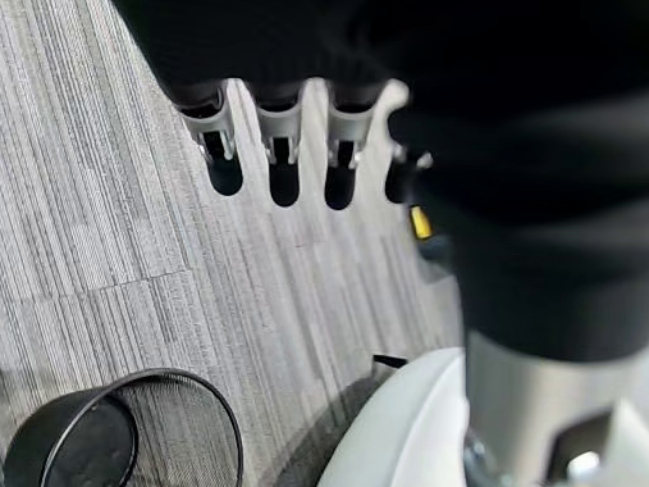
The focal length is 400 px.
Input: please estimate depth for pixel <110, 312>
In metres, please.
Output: The depth is 0.628 m.
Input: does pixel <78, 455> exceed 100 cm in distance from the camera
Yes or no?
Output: No
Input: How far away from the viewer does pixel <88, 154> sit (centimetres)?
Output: About 65.6 cm.
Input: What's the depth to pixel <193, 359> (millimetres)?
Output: Its depth is about 701 mm.
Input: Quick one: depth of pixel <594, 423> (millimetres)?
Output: I'd say 74 mm.
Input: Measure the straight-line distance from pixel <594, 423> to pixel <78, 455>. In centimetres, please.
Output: They're about 67.1 cm apart.
